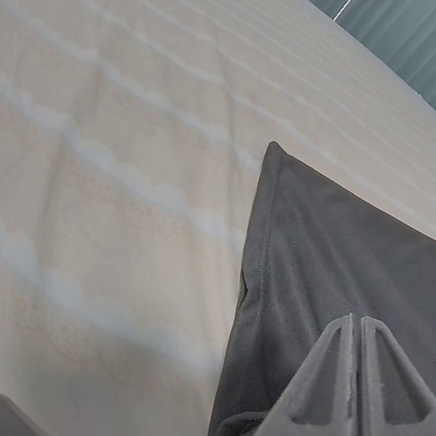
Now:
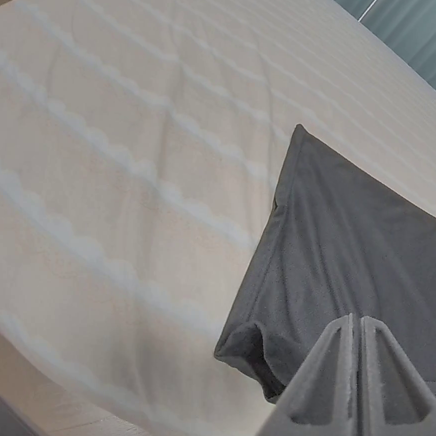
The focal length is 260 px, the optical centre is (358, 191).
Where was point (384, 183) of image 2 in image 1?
[389, 213]
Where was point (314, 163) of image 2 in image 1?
[299, 200]
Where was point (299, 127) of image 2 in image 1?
[274, 146]
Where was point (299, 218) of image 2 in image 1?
[284, 297]
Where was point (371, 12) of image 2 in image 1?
[346, 11]
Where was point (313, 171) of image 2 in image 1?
[298, 212]
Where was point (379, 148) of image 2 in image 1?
[376, 165]
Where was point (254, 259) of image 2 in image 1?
[220, 391]
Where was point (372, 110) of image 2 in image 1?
[361, 117]
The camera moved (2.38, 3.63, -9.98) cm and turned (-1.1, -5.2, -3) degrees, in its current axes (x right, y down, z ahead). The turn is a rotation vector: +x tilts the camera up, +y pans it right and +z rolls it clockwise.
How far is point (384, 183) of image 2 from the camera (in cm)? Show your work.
Same point in image 1: (389, 213)
Lens distortion: small
Corrected for the turn = (389, 213) rotated by (1.1, 5.2, 3) degrees = (412, 211)
Shift in x = 412 - 384 = 28 px
Pixels from centre = 412 - 358 = 54 px
Depth = (focal length · move right - pixels from centre · move ahead) / shift = (260 · 2.38 - 54 · (-9.98)) / 28 = (618.8 - (-538.92)) / 28 = 1157.72 / 28 = 41.3 cm
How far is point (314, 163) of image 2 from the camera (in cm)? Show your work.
Same point in image 1: (299, 200)
Lens distortion: small
Corrected for the turn = (299, 200) rotated by (1.1, 5.2, 3) degrees = (323, 192)
Shift in y = 192 - 163 = 29 px
Pixels from centre = 192 - 191 = 1 px
Depth = (focal length · move down - pixels from centre · move ahead) / shift = (260 · 3.63 - 1 · (-9.98)) / 29 = (943.8 - (-9.98)) / 29 = 953.78 / 29 = 32.9 cm
